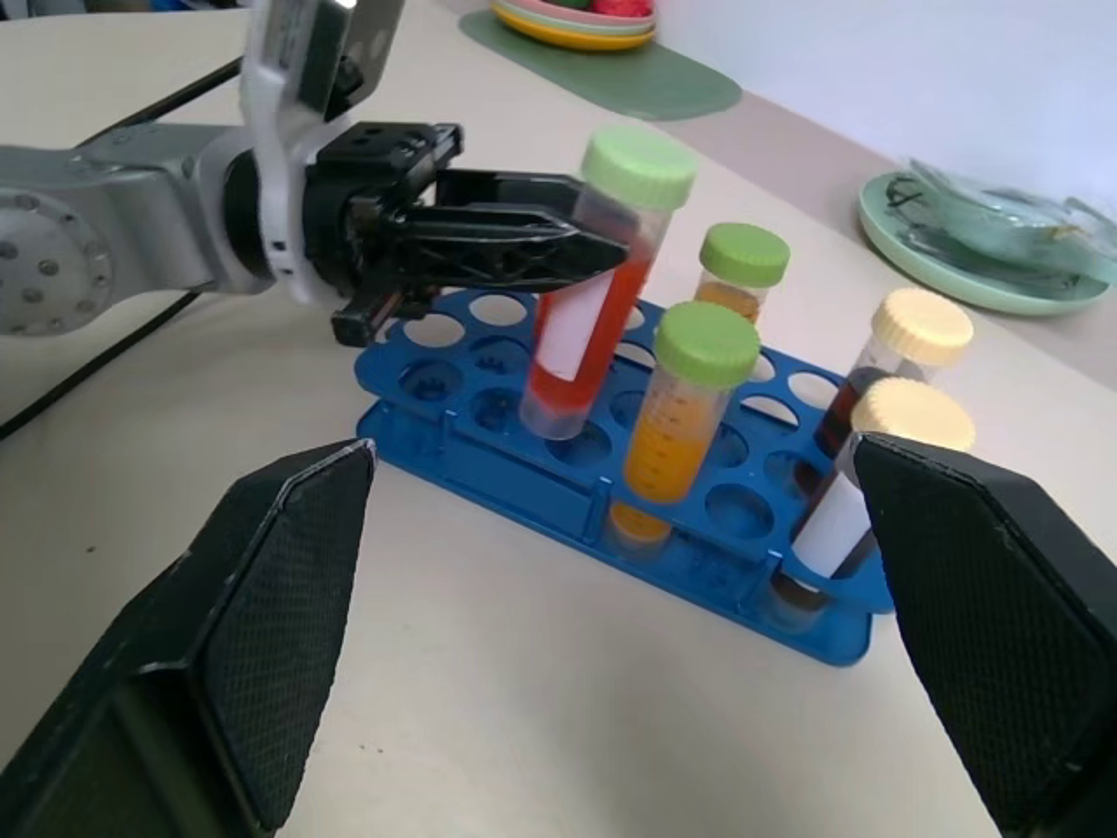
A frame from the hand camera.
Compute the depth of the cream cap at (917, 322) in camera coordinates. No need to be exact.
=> Roughly 25 cm.
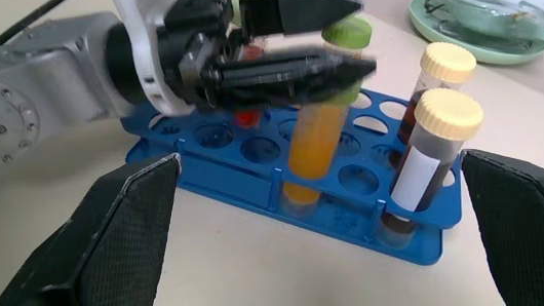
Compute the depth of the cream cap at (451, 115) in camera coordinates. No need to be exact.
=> Roughly 21 cm.
